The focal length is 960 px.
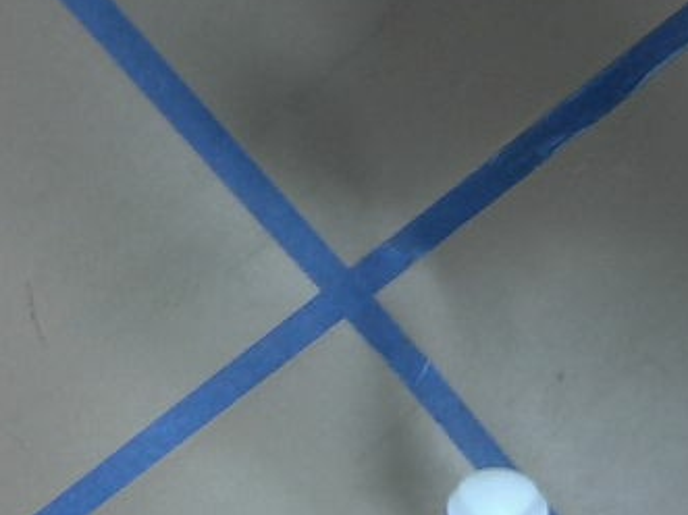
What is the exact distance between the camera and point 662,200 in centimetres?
25.7

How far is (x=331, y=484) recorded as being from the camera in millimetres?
285

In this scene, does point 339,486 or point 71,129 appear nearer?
point 71,129

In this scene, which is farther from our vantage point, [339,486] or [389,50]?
[339,486]

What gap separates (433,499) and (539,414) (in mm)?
41

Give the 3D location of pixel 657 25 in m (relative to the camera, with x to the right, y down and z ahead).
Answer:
(0.081, -0.060, 0.244)

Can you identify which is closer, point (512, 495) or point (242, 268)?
point (512, 495)

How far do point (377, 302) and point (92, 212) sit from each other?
0.264 ft

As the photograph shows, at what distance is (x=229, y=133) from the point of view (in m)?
0.258

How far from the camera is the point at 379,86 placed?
0.828ft

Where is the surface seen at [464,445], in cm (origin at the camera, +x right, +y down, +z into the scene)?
(3.5, 5.5, 28.0)

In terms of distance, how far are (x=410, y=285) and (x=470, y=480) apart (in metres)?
0.119

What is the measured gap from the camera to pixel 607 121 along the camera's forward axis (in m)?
0.252

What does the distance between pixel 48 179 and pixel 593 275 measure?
5.89 inches

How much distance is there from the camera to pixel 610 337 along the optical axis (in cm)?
26.9

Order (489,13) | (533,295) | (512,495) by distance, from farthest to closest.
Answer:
1. (533,295)
2. (489,13)
3. (512,495)

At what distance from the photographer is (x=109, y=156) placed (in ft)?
0.857

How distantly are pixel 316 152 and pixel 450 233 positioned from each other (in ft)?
0.138

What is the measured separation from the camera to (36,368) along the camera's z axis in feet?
0.914

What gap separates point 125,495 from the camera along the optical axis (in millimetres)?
288

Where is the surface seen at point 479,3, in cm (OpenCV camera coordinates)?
(3.5, -6.5, 24.5)

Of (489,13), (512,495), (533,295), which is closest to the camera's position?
(512,495)

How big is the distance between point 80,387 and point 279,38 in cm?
11.4
